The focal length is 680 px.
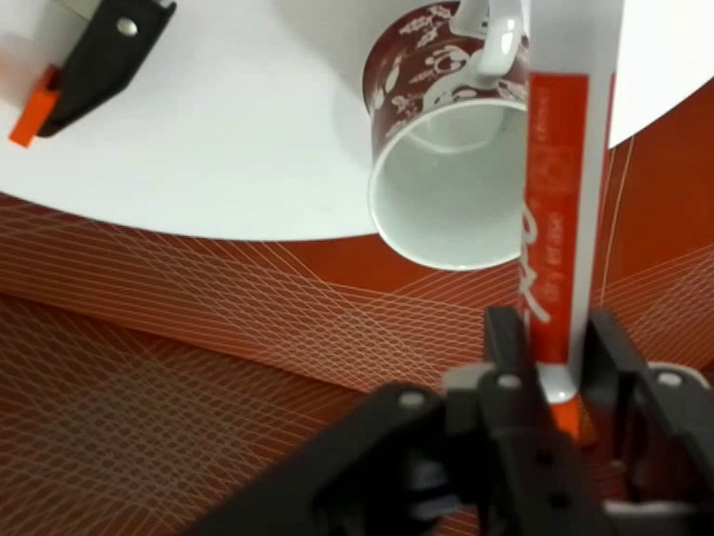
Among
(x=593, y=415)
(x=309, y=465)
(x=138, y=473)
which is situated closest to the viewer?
(x=309, y=465)

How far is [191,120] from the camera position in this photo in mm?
372

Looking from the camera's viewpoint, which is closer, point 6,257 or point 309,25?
point 309,25

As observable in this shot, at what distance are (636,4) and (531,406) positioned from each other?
282 mm

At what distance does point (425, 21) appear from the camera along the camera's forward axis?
1.032 ft

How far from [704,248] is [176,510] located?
2.458 ft

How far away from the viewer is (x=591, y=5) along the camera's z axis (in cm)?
11.3

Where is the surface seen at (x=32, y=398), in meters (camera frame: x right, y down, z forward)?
(-0.392, 0.159, 0.874)

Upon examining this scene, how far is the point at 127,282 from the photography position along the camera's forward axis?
0.876 meters

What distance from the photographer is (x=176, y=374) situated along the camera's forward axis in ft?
3.154

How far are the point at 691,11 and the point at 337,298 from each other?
622 mm

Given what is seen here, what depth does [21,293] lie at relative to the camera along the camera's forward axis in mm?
896

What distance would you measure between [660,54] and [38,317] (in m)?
0.832

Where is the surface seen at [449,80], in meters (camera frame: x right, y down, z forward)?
(0.037, -0.075, 0.272)

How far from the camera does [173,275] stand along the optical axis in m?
0.867

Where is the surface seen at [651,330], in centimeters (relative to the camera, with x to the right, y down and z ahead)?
(43.9, 9.2, 98.2)

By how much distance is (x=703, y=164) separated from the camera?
2.484 ft

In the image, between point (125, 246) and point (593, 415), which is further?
point (125, 246)

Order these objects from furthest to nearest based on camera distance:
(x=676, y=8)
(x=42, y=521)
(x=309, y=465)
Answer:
(x=42, y=521), (x=676, y=8), (x=309, y=465)

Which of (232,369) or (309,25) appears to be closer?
(309,25)

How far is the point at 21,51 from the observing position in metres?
0.347

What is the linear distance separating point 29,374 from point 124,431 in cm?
13.3

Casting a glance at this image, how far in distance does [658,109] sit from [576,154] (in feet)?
0.950
